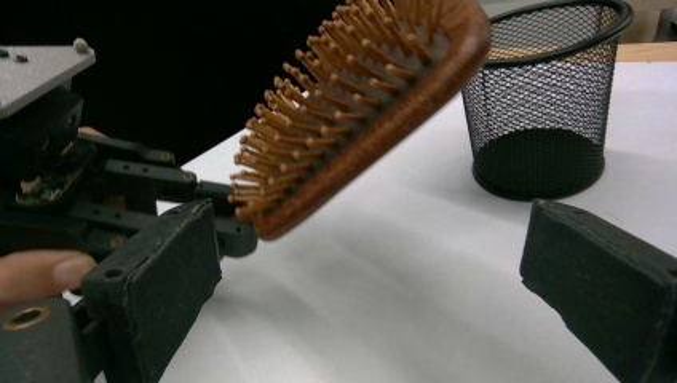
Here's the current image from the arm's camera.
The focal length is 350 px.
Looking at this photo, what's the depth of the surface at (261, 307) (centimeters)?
Roughly 23.1 centimeters.
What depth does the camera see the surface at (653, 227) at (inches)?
Roughly 7.3 inches.
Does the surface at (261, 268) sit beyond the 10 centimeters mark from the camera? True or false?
True.
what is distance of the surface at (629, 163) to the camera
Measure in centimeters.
Roughly 22.4 centimeters.
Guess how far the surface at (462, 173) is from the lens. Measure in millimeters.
Roughly 272 millimeters.
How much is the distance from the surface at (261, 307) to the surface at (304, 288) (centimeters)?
Roughly 3.1 centimeters.
